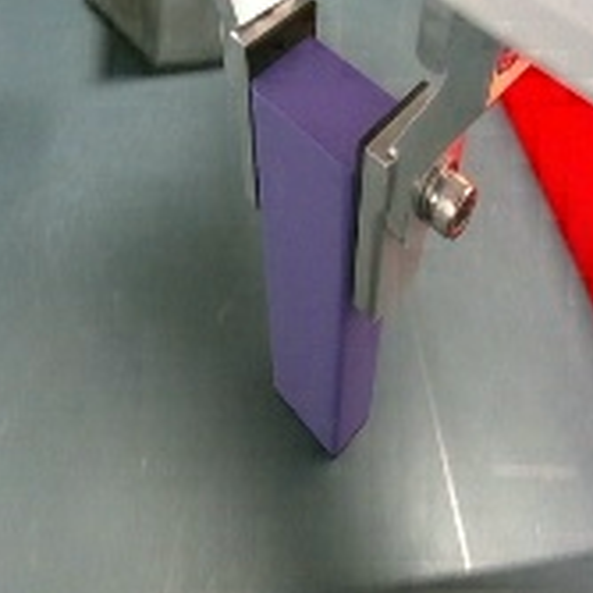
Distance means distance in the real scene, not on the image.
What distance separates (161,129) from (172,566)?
0.524 feet

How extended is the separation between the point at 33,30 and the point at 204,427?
0.213 meters

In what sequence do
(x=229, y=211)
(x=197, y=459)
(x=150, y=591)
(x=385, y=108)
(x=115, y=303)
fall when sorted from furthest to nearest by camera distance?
(x=229, y=211)
(x=115, y=303)
(x=197, y=459)
(x=150, y=591)
(x=385, y=108)

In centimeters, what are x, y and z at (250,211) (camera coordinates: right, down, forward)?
(-2.0, -2.8, 24.8)

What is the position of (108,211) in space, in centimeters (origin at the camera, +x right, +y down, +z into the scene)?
(-8.4, -2.8, 24.9)

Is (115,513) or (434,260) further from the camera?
(434,260)

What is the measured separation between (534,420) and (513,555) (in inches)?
1.60

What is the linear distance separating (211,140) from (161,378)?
3.90 inches

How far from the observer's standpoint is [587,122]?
21.7 centimetres

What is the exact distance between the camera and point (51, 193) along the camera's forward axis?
254 mm

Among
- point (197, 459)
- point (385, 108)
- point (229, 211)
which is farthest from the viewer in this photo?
point (229, 211)

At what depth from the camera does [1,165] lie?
263mm

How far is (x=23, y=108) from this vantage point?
28.1 centimetres

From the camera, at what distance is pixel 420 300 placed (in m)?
0.226

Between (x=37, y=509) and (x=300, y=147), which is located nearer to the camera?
(x=300, y=147)

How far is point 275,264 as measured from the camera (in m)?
0.166

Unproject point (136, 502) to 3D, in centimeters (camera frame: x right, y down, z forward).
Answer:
(-5.5, 5.3, 18.8)

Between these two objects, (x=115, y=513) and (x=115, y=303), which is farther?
(x=115, y=303)

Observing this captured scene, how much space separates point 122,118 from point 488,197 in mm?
177

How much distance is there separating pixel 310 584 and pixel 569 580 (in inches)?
3.09

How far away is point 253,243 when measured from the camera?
24.0 cm

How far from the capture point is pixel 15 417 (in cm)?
20.4

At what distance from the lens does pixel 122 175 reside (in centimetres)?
25.9
